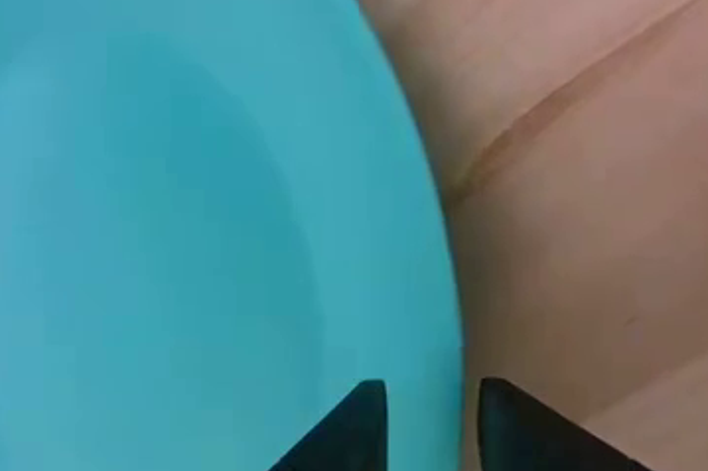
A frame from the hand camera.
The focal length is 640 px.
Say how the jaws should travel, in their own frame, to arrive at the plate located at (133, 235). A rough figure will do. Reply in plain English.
Relative to the gripper's fingertips, the plate is positioned 73 mm left, 13 mm up and 71 mm forward.

